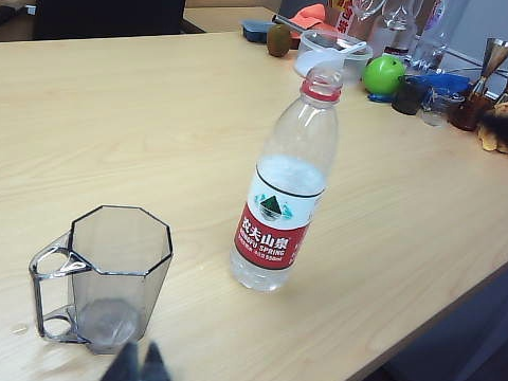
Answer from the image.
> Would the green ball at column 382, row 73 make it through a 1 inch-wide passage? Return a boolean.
false
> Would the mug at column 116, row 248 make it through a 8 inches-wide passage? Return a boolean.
true
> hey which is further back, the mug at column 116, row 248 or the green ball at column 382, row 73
the green ball
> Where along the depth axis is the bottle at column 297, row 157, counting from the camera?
40.3 centimetres
